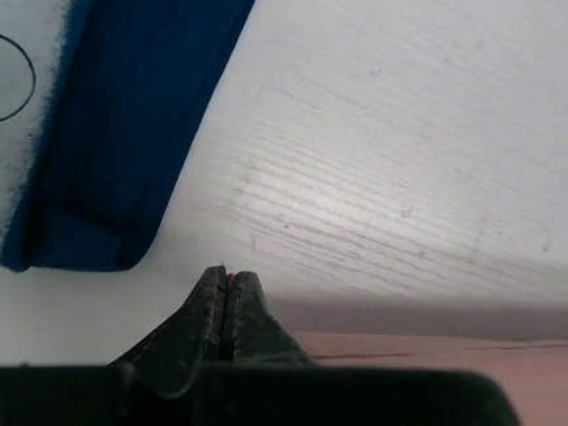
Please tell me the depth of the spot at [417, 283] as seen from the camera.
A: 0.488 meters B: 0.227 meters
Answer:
B
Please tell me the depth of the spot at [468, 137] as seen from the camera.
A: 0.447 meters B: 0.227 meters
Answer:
B
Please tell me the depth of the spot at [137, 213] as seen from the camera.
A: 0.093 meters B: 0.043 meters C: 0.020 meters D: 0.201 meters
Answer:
D
